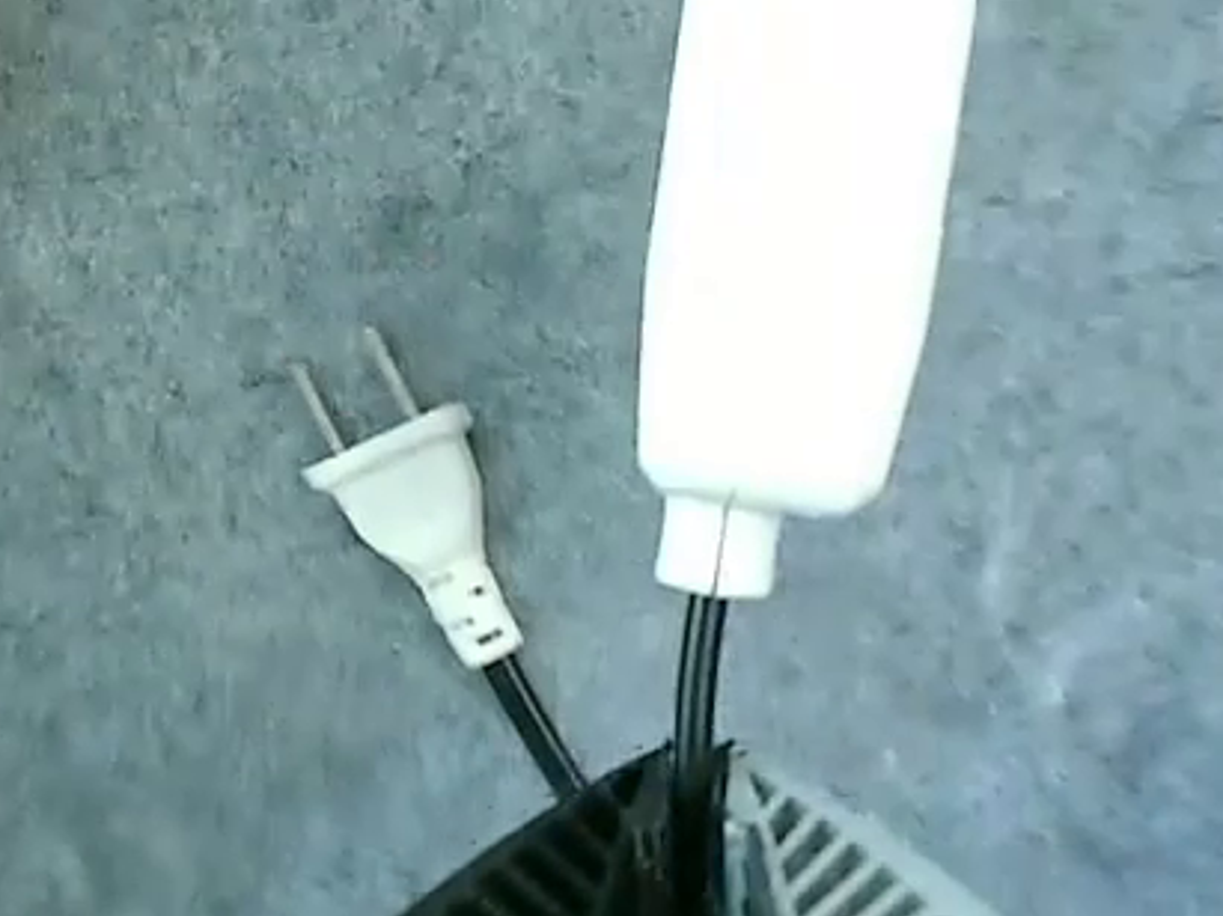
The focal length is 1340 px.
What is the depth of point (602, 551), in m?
0.202
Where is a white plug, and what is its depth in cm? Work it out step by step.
Pixel: (409, 489)
Endpoints: (364, 543), (469, 452)
Apparent span = √((469 − 364)² + (543 − 452)²) = 139 px
Real span ≈ 2.1 cm
Distance from the camera = focal length × real span / apparent span = 1340 × 2.1 / 139 = 20.2 cm
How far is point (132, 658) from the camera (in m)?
0.219
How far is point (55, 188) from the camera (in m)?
0.208
